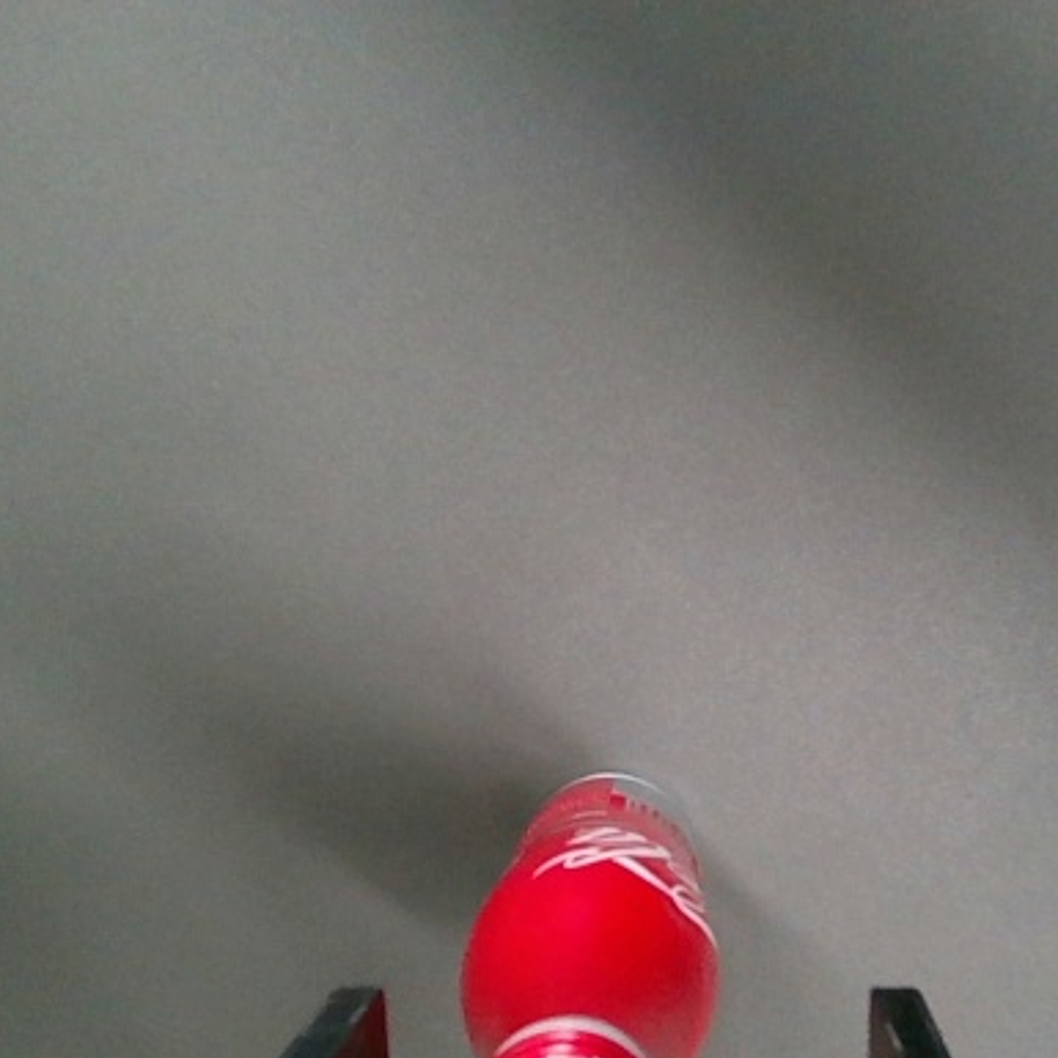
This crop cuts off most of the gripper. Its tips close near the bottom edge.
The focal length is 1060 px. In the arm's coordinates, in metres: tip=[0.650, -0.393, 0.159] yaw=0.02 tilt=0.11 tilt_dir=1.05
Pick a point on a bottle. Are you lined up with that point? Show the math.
Bottle: pixel (581, 1040)
Where the gripper would land: (613, 1024)
Offset right in the picture: about -0.005 m
Offset up in the picture: about 0.002 m
Picture right, in the arm's axes = (cos(yaw), sin(yaw)) = (cos(0.02), sin(0.02)) = (1.000, 0.020)
Picture up, in the arm's axes = (-sin(yaw), cos(yaw)) = (-0.020, 1.000)
Move = offset right * picture right + offset up * picture up = -0.005 * (1.000, 0.020) + 0.002 * (-0.020, 1.000) = (-0.005, 0.002) m
New position = tip + move = (0.650, -0.393) + (-0.005, 0.002) = (0.645, -0.391) m
Distance to move = sqrt((-0.005)^2 + 0.002^2) = 0.005 m
Lined up (within 0.02 m)? 0.005 < 0.02, so yes
